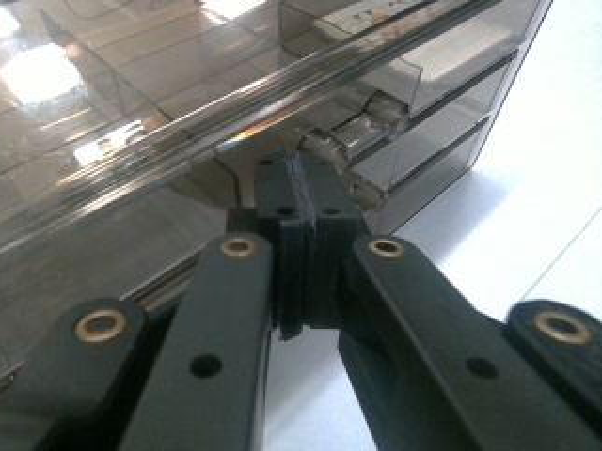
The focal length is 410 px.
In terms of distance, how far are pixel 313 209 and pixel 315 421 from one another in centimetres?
9.0

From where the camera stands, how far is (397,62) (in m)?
0.119

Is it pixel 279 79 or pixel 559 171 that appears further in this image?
pixel 559 171

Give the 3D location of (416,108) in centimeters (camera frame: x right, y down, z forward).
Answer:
(3.8, -4.0, 14.2)

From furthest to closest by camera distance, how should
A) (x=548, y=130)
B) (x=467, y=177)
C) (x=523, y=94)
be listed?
(x=523, y=94) > (x=548, y=130) > (x=467, y=177)

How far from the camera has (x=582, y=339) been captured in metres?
0.063

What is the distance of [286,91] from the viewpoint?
0.097 m

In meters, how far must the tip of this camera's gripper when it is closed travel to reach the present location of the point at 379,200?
0.043

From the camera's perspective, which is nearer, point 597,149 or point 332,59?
point 332,59

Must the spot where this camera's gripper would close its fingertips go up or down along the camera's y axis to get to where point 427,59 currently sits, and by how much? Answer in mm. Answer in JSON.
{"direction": "up", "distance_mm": 47}

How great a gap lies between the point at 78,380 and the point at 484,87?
7.10 inches

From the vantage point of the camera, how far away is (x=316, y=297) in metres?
0.091

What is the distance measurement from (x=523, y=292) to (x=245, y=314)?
0.520ft

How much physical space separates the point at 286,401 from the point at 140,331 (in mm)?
101

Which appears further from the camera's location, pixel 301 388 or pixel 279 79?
pixel 301 388

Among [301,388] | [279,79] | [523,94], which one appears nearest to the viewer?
[279,79]

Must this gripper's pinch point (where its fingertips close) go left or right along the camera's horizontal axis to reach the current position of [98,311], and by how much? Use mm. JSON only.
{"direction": "left", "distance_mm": 27}

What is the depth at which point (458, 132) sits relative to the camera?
0.184 meters

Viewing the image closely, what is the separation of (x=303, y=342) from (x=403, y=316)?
4.09 inches

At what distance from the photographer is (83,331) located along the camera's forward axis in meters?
0.058

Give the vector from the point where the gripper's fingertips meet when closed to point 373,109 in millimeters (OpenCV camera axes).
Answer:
(28, -31, 21)

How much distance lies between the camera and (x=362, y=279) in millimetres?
76

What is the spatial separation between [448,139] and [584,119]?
0.140 meters

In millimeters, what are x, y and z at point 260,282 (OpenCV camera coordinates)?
(-7, 10, 70)

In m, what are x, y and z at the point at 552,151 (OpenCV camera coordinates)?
(0.140, -0.042, 0.243)

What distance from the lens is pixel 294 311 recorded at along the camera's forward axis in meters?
0.091

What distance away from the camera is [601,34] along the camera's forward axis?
0.337 metres
